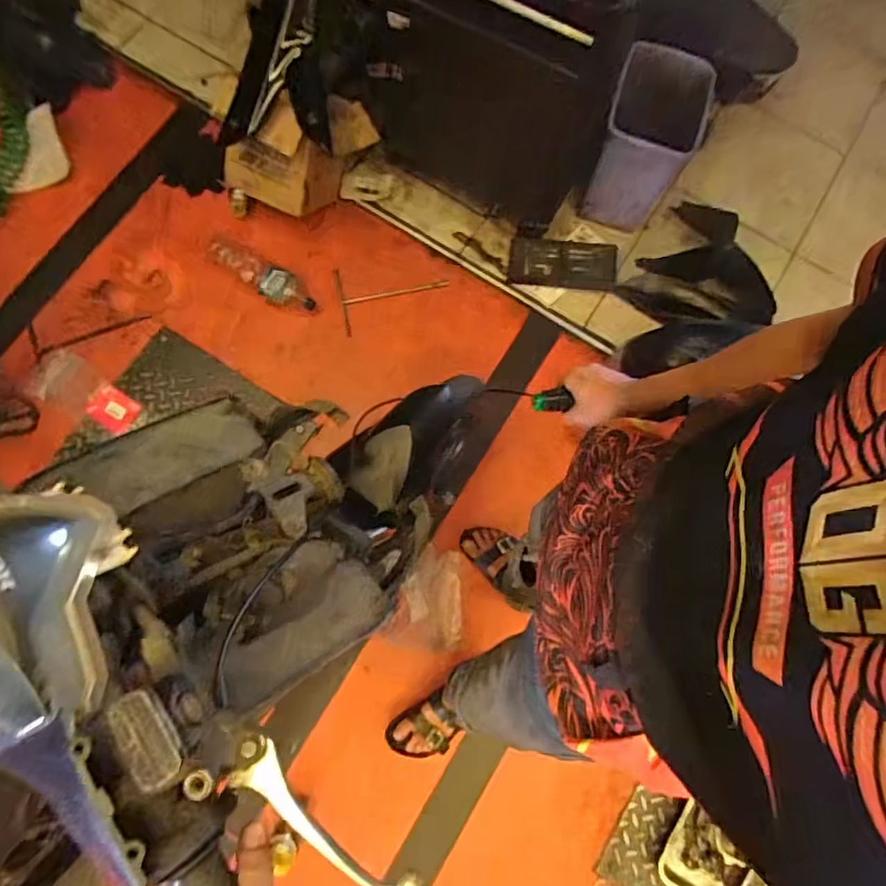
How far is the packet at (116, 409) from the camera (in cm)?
141.6
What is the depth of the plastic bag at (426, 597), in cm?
133.4
